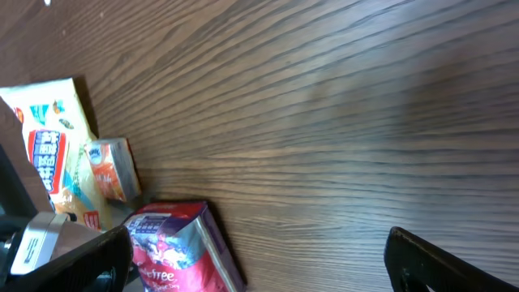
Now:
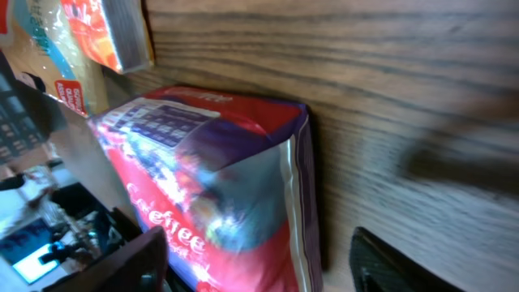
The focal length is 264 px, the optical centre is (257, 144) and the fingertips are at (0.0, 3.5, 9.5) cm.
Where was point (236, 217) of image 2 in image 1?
[183, 252]
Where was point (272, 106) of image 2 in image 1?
[192, 205]
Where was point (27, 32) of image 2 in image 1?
[70, 190]
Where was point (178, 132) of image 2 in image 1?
[155, 227]
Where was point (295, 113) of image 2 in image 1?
[201, 206]
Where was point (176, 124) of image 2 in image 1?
[154, 223]
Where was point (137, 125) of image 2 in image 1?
[137, 229]
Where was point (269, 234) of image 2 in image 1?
[199, 256]
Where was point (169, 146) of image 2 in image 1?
[153, 233]
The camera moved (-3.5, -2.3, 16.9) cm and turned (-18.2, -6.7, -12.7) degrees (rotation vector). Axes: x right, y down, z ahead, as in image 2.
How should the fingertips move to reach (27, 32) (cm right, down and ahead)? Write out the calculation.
In image 1: (70, 190)
Lens distortion: small
With the camera's turn undone = (70, 190) rotated by (18.2, 6.7, 12.7) degrees = (114, 69)
Shift in x = 114 - 27 = 87 px
Pixels from centre = 114 - 257 = -143 px
Depth = (focal length * move right - pixels from centre * move ahead) / shift = (264 * (-3.5) - (-143) * 16.9) / 87 = (-924 - (-2416.7)) / 87 = 1492.7 / 87 = 17.2 cm
Right of the camera ~ -15.1 cm
Down from the camera ~ -7.4 cm
Offset = (right, down, depth) - fingertips = (-15.1, -7.4, 17.2) - (0.0, 3.5, 9.5) = (-15.1, -10.9, 7.7) cm
If I closed now, would that point be between the fingertips? no
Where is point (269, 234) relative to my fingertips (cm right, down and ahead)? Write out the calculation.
In image 1: (199, 256)
Lens distortion: small
With the camera's turn undone = (199, 256) rotated by (18.2, 6.7, 12.7) degrees = (221, 155)
Shift in y = 155 - 234 = -79 px
Pixels from centre = 155 - 144 = 11 px
Depth = (focal length * move down - pixels from centre * move ahead) / shift = (264 * (-2.3) - 11 * 16.9) / (-79) = (-607.2 - 185.9) / (-79) = -793.1 / (-79) = 10.0 cm
Right of the camera = (x - centre x) * depth / focal length = (269 - 257) * 10.0 / 264 = 0.5 cm
Down from the camera = (y - centre y) * depth / focal length = (234 - 144) * 10.0 / 264 = 3.4 cm
Offset = (right, down, depth) - fingertips = (0.5, 3.4, 10.0) - (0.0, 3.5, 9.5) = (0.5, -0.1, 0.5) cm
If I closed now, would that point be between the fingertips? maybe
